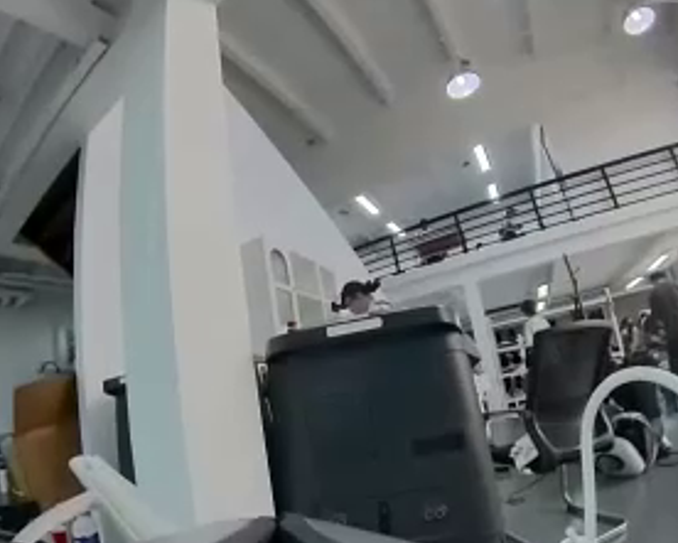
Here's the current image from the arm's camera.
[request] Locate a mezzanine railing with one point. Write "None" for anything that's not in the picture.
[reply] (558, 195)
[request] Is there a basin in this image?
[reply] No
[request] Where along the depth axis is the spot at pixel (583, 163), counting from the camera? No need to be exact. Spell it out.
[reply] Five hundred twenty-nine centimetres
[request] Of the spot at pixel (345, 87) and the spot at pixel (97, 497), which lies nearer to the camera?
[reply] The spot at pixel (97, 497)
